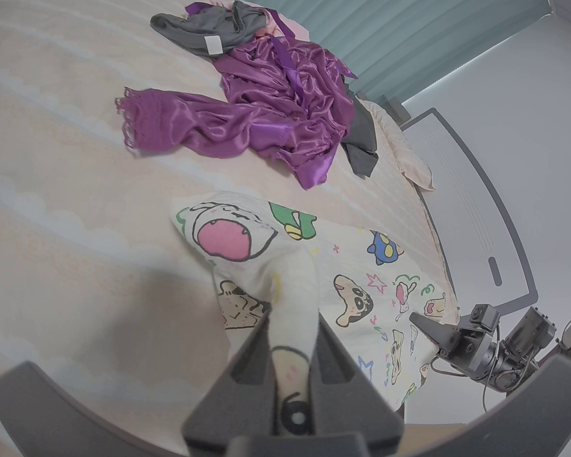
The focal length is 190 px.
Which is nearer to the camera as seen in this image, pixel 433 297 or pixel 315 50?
pixel 433 297

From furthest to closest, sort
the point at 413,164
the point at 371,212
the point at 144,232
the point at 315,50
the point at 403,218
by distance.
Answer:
1. the point at 413,164
2. the point at 403,218
3. the point at 371,212
4. the point at 315,50
5. the point at 144,232

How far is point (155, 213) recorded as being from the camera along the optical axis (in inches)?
4.43

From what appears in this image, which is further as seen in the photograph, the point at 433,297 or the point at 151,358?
the point at 433,297

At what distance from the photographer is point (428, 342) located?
18.6 cm

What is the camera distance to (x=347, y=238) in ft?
0.585

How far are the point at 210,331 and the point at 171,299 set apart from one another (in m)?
0.032

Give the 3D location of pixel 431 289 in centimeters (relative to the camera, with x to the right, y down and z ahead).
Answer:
(18.1, 7.9, 19.7)

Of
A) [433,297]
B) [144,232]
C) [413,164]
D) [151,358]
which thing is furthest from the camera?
[413,164]

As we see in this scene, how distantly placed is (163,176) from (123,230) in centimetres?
4.9

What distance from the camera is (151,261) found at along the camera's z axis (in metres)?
0.102

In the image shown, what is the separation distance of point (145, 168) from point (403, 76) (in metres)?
1.957

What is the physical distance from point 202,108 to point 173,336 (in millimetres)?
191

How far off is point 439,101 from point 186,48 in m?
1.794

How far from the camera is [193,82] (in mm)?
174

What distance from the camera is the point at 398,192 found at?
2.055 feet

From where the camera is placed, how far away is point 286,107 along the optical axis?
21.7 centimetres

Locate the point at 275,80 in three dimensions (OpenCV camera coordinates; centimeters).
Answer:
(-1.5, -20.1, 21.4)

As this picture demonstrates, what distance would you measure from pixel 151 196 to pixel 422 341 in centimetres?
31.7

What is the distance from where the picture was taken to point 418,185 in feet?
3.189

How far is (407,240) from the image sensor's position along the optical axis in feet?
1.586

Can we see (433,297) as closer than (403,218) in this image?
Yes

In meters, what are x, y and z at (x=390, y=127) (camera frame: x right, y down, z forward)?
(0.642, -0.604, 0.967)
